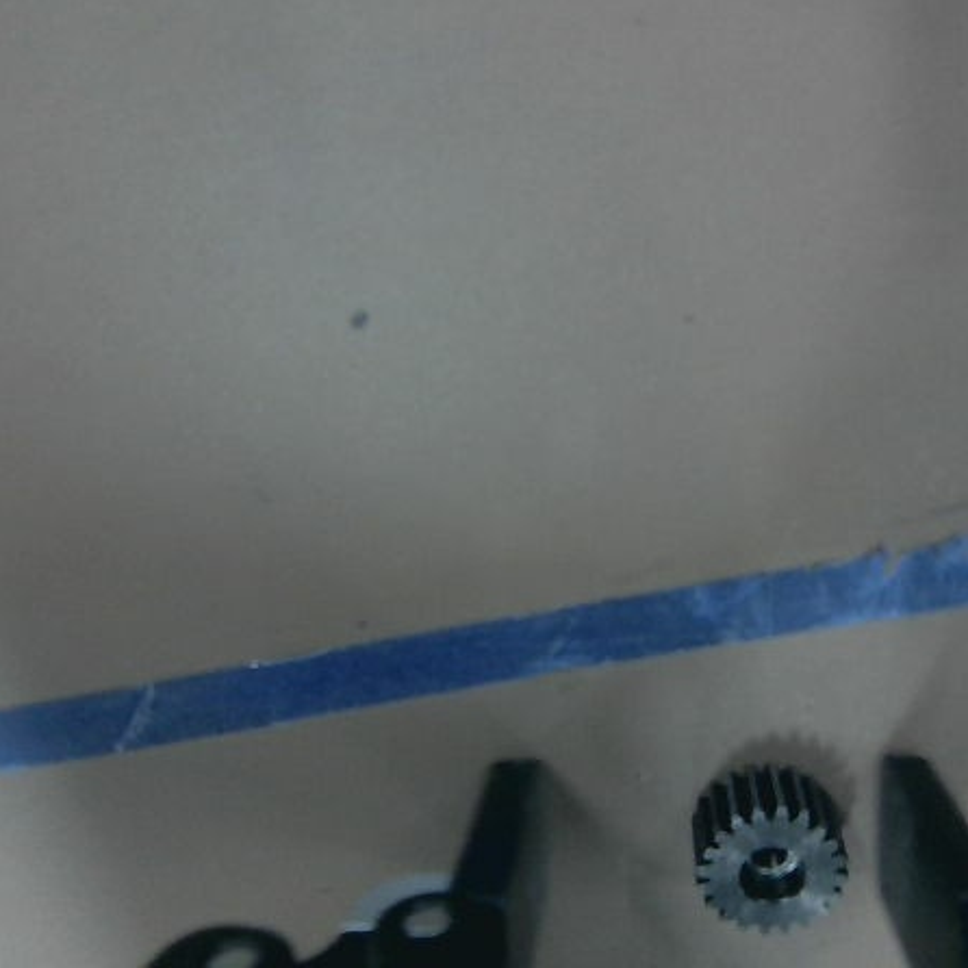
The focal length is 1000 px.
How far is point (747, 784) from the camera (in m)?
0.148
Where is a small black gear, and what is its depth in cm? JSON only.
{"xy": [765, 825], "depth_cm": 14.3}
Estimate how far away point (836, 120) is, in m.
0.124
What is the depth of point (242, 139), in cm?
12.4
